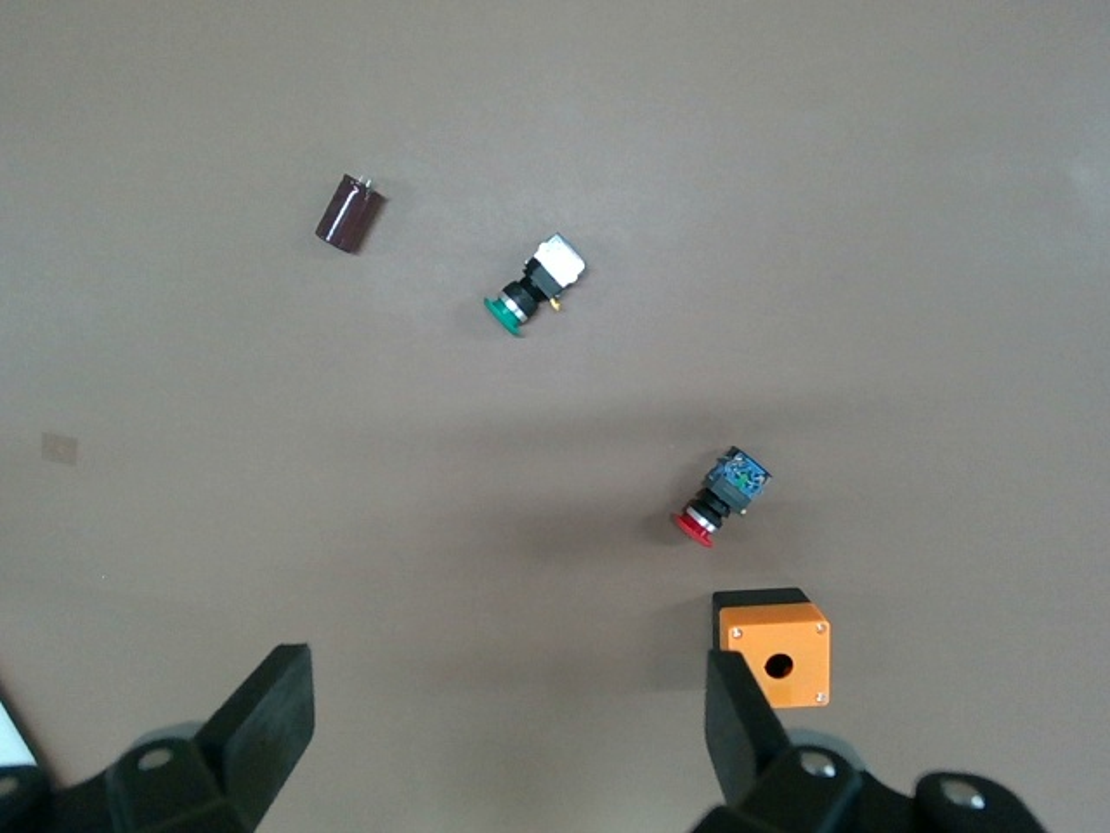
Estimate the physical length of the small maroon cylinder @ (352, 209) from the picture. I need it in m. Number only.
0.051
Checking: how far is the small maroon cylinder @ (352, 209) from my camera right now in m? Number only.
0.498
